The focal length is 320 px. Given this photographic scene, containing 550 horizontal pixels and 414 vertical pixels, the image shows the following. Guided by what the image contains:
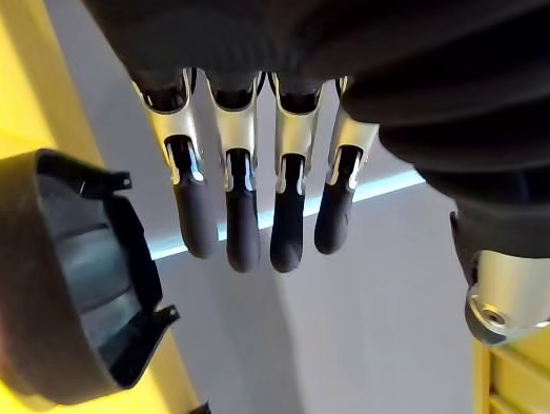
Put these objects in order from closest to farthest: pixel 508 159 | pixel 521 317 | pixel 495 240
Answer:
1. pixel 508 159
2. pixel 495 240
3. pixel 521 317

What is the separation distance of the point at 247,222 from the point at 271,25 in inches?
4.19

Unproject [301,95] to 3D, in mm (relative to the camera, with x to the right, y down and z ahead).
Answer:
(9, -39, 112)

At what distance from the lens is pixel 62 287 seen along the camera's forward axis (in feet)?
0.469

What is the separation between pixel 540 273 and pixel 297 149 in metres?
0.102

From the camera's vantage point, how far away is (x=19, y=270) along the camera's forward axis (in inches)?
5.49

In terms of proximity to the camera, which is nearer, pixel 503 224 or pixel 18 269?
pixel 503 224

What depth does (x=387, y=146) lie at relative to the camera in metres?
0.083

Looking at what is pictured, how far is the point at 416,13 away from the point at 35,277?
0.535 ft

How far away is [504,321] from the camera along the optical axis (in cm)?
12.3

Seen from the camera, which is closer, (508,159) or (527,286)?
(508,159)

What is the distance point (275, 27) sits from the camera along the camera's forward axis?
65mm

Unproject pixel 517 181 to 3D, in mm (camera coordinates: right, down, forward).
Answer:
(50, -5, 61)

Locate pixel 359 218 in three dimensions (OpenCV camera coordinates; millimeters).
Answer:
(242, 34, 897)

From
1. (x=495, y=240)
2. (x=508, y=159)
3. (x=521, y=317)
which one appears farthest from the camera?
(x=521, y=317)

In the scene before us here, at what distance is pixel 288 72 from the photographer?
0.257ft

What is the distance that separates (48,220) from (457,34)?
0.163 meters

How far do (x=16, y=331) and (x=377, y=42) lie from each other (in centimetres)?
16.8

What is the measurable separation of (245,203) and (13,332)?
108 mm

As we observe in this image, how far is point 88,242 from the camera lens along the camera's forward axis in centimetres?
23.2

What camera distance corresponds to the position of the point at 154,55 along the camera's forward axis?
0.260ft

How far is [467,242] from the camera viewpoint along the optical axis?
3.91 inches

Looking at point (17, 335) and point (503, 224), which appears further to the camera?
point (17, 335)
